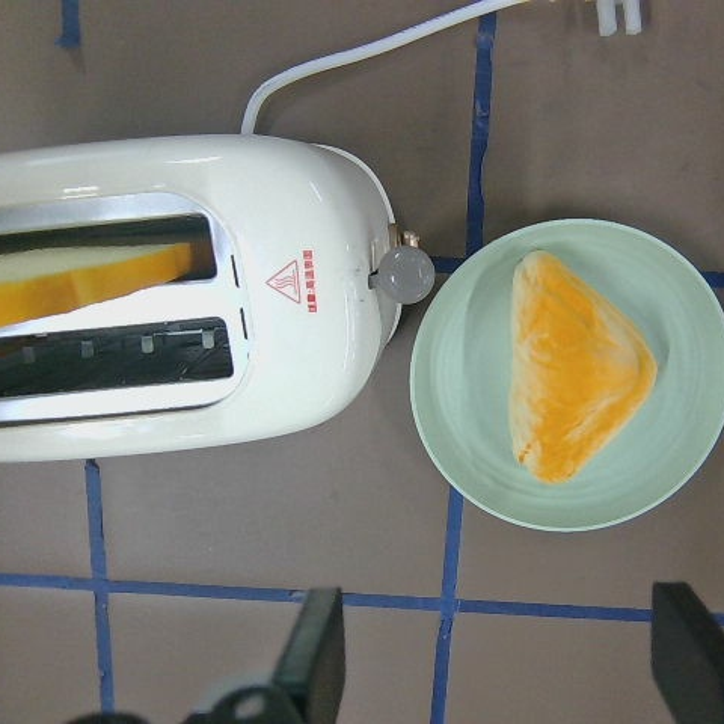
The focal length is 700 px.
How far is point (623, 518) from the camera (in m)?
0.450
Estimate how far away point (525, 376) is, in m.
0.413
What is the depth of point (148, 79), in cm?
41.4
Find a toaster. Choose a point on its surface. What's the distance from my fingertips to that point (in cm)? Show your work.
Where the fingertips would meet: at (495, 614), depth: about 16.0 cm
Toaster: at (254, 347), depth: about 29.2 cm
Forward = object depth - fingertip depth = 29.2 - 16.0 = 13.2 cm
Right of the fingertips: about -9.1 cm
Down from the fingertips: about -6.4 cm
Total distance = sqrt(forward^2 + right^2 + down^2) = sqrt(13.2^2 + (-9.1)^2 + (-6.4)^2) = 17.3 cm
